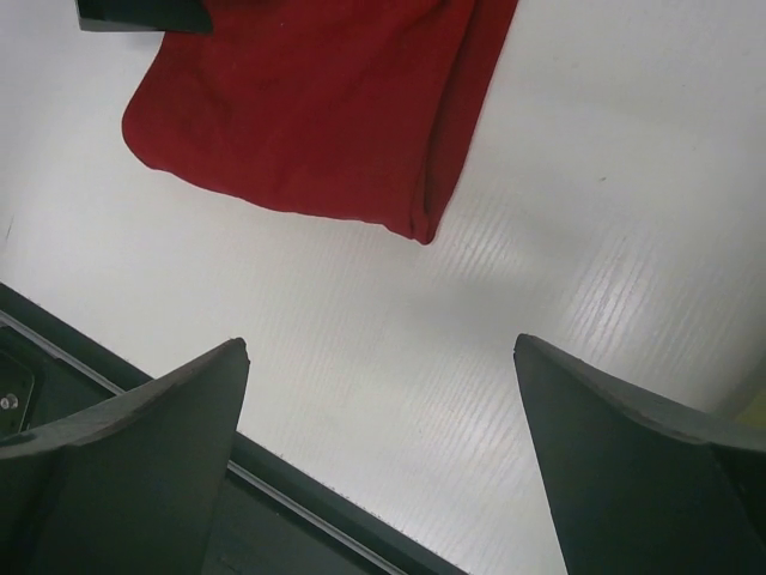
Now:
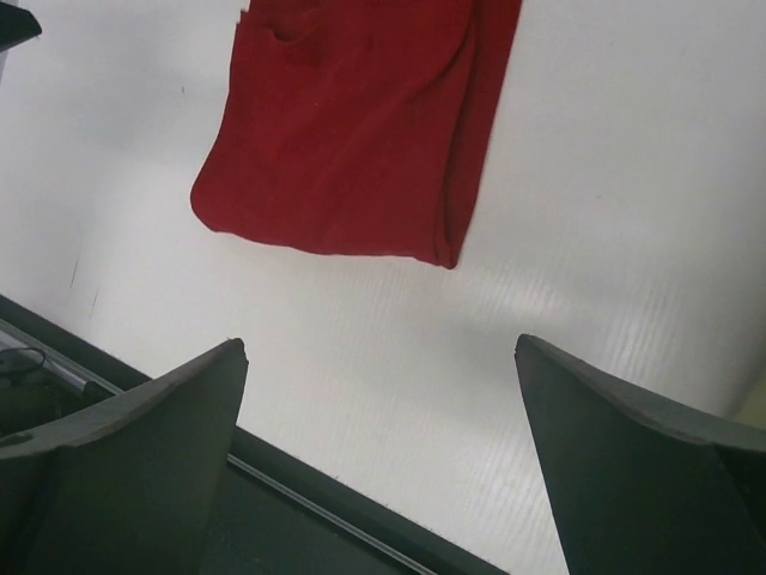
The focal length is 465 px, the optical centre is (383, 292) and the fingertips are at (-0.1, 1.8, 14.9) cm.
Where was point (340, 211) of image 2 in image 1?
[302, 162]
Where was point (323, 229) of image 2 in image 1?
[281, 182]
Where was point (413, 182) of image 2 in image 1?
[392, 138]
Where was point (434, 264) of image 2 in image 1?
[408, 237]
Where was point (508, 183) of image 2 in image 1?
[501, 151]
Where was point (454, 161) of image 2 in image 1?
[442, 117]
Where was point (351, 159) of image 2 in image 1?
[320, 100]
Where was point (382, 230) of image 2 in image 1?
[350, 191]
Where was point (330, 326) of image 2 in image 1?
[283, 291]
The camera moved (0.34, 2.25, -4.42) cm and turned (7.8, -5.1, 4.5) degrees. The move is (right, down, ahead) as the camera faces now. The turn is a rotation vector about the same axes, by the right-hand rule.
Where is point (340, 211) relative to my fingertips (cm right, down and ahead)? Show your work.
In image 1: (302, 162)
Lens distortion: small
Without the rotation = (302, 162) rotated by (-7.8, 5.1, -4.5) degrees = (339, 234)
Parallax in y = 234 - 211 = 23 px
Pixels from centre = 234 - 292 = -58 px
Depth = (focal length × move down - pixels from centre × move ahead) / parallax = (465 × 2.25 - (-58) × (-4.42)) / 23 = (1046.25 - 256.36) / 23 = 789.89 / 23 = 34.3 cm
Right of the camera = (x - centre x) × depth / focal length = (340 - 383) × 34.3 / 465 = -3.2 cm
Down from the camera = (y - centre y) × depth / focal length = (211 - 292) × 34.3 / 465 = -6.0 cm
Offset = (right, down, depth) - fingertips = (-3.2, -6.0, 34.3) - (-0.1, 1.8, 14.9) = (-3.1, -7.8, 19.4) cm
Between the fingers? no
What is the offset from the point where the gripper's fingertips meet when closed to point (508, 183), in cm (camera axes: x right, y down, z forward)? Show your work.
In image 1: (501, 151)
Lens distortion: small
Without the rotation = (501, 151) rotated by (-7.8, 5.1, -4.5) degrees = (532, 205)
Parallax in x = 532 - 508 = 24 px
Pixels from centre = 532 - 383 = 149 px
Depth = (focal length × move right - pixels from centre × move ahead) / parallax = (465 × 0.34 - 149 × (-4.42)) / 24 = (158.1 - (-658.58)) / 24 = 816.68 / 24 = 34.0 cm
Right of the camera = (x - centre x) × depth / focal length = (508 - 383) × 34.0 / 465 = 9.1 cm
Down from the camera = (y - centre y) × depth / focal length = (183 - 292) × 34.0 / 465 = -8.0 cm
Offset = (right, down, depth) - fingertips = (9.1, -8.0, 34.0) - (-0.1, 1.8, 14.9) = (9.2, -9.8, 19.1) cm
Between the fingers? no
